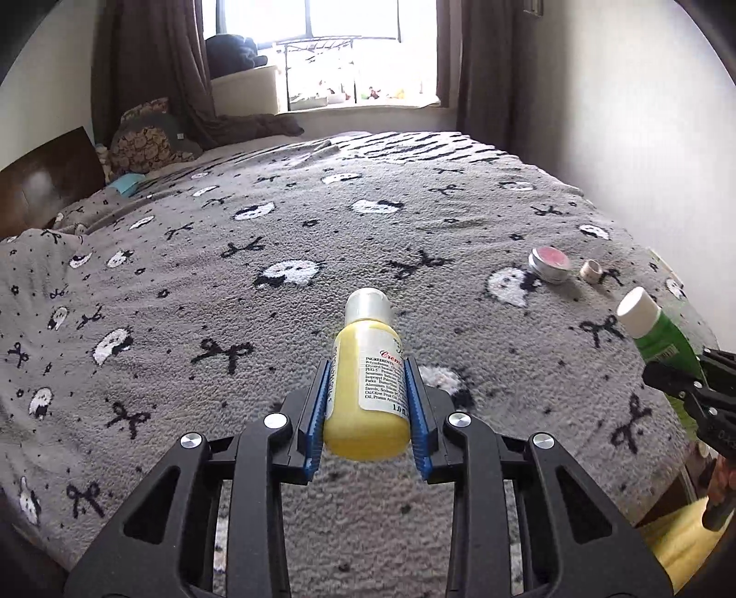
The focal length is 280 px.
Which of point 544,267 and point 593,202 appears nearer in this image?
point 544,267

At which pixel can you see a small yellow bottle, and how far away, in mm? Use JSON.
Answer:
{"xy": [366, 391], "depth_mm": 90}

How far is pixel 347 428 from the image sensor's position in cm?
8.2

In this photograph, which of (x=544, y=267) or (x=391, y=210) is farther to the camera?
(x=391, y=210)

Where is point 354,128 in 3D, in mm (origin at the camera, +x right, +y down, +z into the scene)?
(-77, -944, 1400)

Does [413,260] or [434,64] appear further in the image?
[434,64]

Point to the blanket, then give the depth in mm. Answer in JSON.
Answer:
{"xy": [321, 221], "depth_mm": 496}

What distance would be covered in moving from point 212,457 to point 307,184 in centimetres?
66.7

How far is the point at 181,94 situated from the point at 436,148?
1.339 metres

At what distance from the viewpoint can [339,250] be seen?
0.427 m

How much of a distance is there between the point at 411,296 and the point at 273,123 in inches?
55.11

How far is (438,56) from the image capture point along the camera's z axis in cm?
120.1

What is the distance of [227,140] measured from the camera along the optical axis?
3.953 ft

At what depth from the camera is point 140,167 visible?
1.006 meters

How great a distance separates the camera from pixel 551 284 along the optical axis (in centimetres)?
35.3

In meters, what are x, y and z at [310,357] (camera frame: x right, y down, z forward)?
(-0.060, 0.063, 0.285)

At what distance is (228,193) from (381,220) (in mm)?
444

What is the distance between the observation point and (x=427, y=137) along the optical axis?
1075 mm

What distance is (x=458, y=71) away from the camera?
47.61 inches
